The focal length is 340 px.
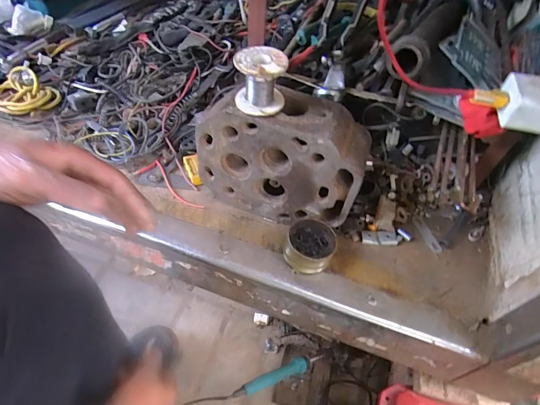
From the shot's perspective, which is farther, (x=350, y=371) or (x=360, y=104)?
(x=350, y=371)

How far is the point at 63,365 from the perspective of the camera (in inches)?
12.54

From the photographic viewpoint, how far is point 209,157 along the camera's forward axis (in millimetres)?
444

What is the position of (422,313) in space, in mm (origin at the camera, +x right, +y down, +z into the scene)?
(185, 136, 411)

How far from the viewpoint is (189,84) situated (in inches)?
24.12

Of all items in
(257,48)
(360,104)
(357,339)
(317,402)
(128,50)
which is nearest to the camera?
(257,48)

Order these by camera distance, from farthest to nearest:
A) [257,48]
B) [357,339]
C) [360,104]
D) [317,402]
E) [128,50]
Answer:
[128,50], [317,402], [360,104], [357,339], [257,48]

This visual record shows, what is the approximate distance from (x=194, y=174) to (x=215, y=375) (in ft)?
1.270

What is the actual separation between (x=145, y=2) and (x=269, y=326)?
2.696 ft

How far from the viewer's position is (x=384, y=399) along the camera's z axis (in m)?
0.491

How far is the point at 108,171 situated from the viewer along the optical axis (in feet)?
0.960

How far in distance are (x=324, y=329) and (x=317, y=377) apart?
0.716 ft

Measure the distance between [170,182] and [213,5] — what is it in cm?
53.5

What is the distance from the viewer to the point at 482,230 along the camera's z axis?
485 millimetres

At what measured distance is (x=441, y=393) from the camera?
47.0 cm

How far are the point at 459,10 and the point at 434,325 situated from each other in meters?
0.569

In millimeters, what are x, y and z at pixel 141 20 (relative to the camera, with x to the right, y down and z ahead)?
(-279, -393, 757)

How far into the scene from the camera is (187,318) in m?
0.705

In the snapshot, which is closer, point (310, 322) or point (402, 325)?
point (402, 325)

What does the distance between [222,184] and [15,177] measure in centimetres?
25.2

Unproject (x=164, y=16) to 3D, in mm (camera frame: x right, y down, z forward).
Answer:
(-228, -400, 755)

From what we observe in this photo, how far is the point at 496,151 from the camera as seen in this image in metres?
0.444

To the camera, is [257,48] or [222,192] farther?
[222,192]
